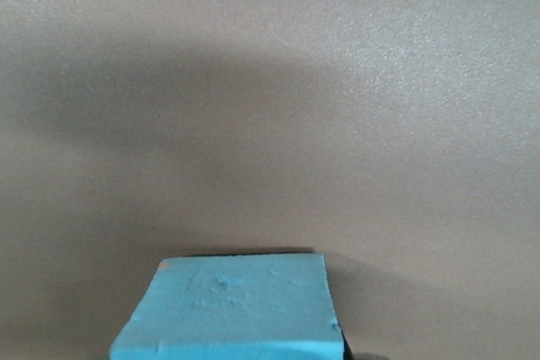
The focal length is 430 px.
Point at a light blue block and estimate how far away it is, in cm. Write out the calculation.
Position in the image: (229, 347)
Edges: (113, 344), (343, 344)
Apparent span = 343 - 113 = 230 px
Real span: about 5.9 cm
Distance from the camera = focal length * real span / apparent span = 430 * 5.9 / 230 = 11.0 cm
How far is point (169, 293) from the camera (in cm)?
13.4
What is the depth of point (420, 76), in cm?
15.2
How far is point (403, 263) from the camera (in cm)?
16.8
